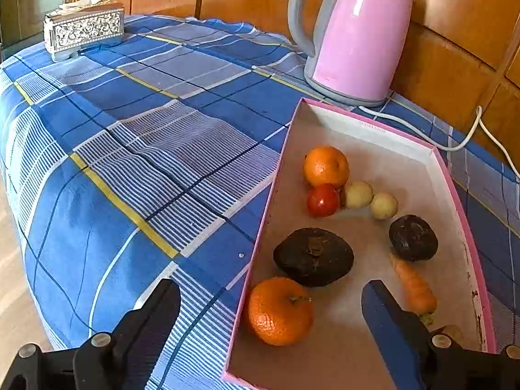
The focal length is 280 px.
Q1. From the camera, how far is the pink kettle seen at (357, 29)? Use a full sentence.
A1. The camera sees the pink kettle seen at (357, 29) at a depth of 32.0 cm.

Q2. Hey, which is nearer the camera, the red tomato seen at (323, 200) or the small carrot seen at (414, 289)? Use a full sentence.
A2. Out of the red tomato seen at (323, 200) and the small carrot seen at (414, 289), closest to the camera is the small carrot.

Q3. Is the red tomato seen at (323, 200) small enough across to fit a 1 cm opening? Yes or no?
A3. No

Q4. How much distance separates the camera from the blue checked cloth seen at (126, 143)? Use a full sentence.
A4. Measured from the camera, the blue checked cloth seen at (126, 143) is 24.7 cm away.

